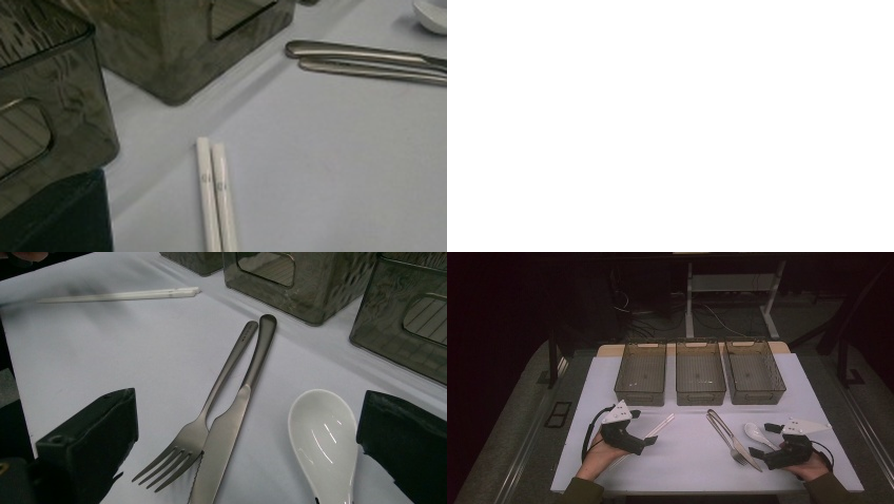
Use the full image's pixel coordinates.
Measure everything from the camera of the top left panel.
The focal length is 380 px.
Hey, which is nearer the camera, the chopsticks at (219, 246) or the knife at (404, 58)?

the chopsticks

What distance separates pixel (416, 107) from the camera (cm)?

25.7 cm

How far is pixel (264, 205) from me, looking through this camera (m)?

0.200 m

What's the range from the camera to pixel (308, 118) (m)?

0.247 m

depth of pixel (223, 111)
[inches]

9.9 in

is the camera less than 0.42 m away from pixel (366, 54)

yes

